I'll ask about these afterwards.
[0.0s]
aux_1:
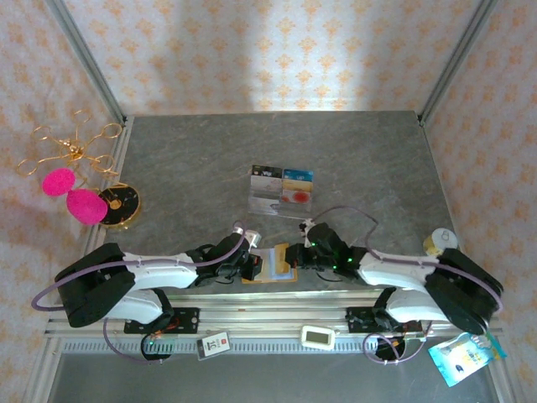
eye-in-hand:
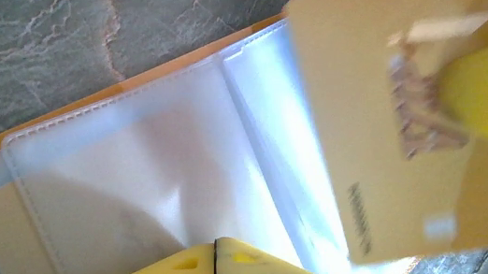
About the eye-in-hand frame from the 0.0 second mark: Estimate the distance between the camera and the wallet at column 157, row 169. 94 millimeters
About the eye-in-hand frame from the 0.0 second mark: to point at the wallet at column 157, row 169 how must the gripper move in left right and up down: 17 millimeters left, then 20 millimeters up
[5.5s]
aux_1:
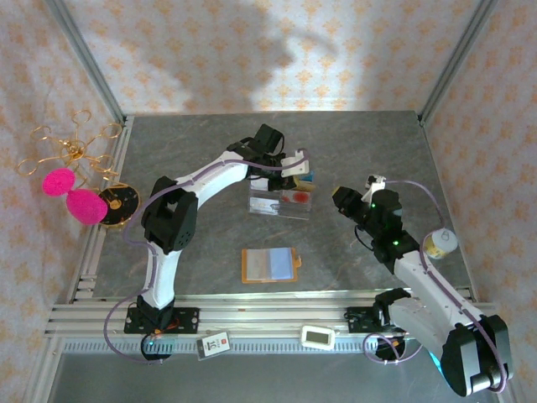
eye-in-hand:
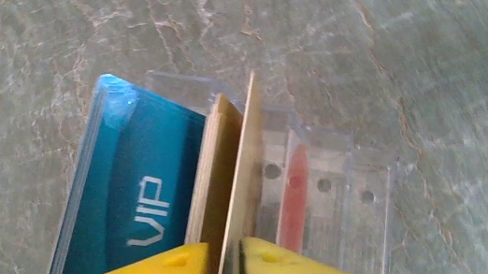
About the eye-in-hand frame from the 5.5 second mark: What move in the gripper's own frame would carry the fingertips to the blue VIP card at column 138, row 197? 25 millimeters left, then 5 millimeters up, then 19 millimeters forward
